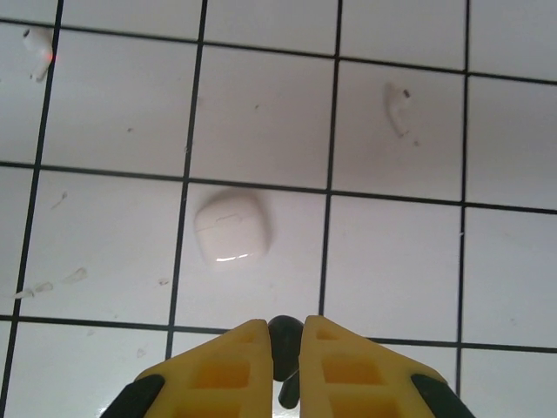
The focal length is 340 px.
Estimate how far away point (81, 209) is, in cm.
23.0
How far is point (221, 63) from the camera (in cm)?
24.5
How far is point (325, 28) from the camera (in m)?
0.253
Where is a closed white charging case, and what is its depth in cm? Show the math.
Pixel: (230, 228)
Edge pixels: (195, 233), (265, 220)
Size in pixels = √((265 - 195)² + (233 - 220)²) = 71 px
Real size ≈ 4.7 cm
Depth = focal length · real size / size in pixels = 340 · 4.7 / 71 = 22.5 cm
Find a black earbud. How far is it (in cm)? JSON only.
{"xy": [282, 344], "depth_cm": 8.9}
